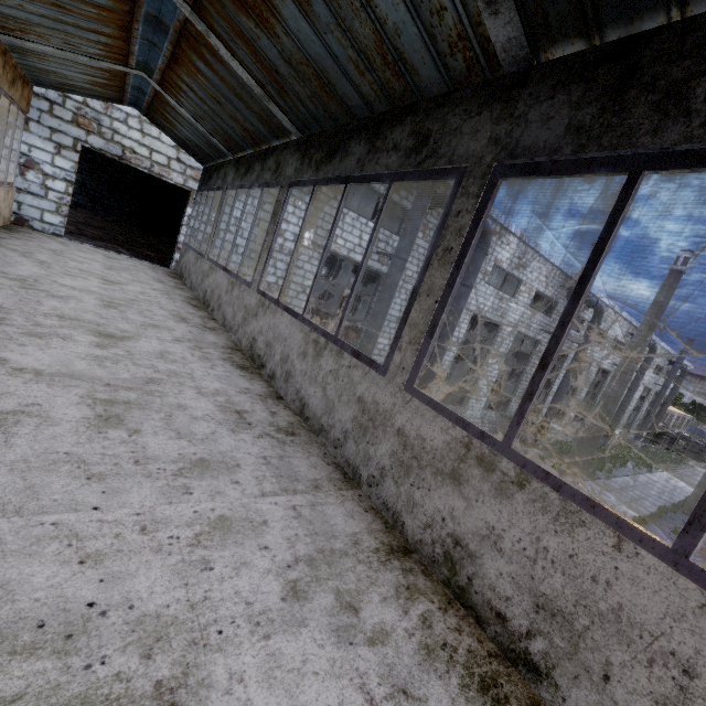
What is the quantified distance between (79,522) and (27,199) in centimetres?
982

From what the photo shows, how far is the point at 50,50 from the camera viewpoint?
536cm

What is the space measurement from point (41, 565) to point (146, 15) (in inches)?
222

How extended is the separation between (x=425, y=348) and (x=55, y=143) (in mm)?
10126

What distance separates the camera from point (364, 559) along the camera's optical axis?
6.25 ft

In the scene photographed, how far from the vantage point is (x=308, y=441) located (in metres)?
2.98

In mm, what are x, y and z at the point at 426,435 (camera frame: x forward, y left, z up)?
(2201, -457, -512)

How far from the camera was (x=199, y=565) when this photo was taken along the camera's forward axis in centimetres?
153

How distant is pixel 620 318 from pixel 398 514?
3280 centimetres

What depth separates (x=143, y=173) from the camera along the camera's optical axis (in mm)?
23359

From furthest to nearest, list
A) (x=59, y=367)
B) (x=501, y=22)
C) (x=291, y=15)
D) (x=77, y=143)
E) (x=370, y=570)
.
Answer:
(x=77, y=143), (x=291, y=15), (x=59, y=367), (x=501, y=22), (x=370, y=570)

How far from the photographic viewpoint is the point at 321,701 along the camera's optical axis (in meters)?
1.20

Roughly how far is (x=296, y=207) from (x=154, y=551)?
1115 centimetres

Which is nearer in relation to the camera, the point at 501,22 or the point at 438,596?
the point at 438,596

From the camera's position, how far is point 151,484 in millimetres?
1878

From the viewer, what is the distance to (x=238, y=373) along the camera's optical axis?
3961 millimetres

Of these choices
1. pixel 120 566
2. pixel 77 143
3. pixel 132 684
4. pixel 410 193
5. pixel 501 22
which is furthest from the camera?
pixel 410 193

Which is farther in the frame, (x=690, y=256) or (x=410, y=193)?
(x=410, y=193)

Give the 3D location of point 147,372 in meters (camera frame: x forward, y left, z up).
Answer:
(3.16, 1.84, -0.17)

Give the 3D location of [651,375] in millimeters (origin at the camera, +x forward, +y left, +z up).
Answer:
(36750, -31065, -2354)

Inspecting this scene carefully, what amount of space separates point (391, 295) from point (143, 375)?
10538 mm

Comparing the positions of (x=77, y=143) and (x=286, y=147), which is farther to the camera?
(x=77, y=143)

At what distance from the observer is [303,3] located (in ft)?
8.82
